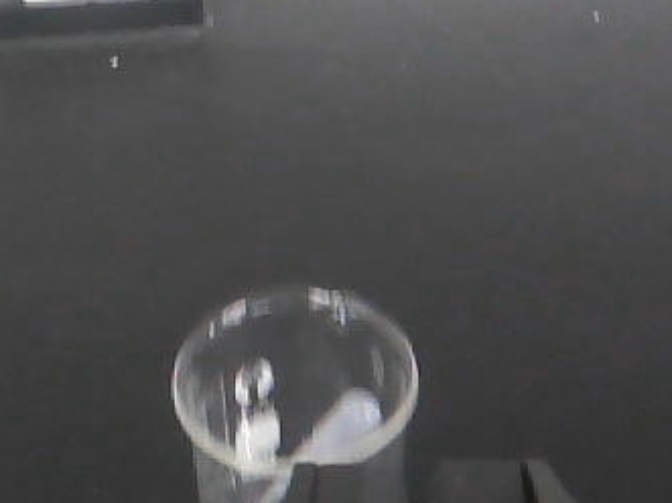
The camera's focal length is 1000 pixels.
What distance is the pipette at (342,426) from the camera at, in mm?
305 millimeters
What distance is the point at (173,426) from the camera at, in mm?
425 millimeters
What distance is the point at (126,443) from the camera at, in mm?
418 millimeters
What distance is the point at (279,232) from the camera at, in mm?
530 millimeters
What distance is the point at (238,205) from the camera at, in mm?
549 millimeters
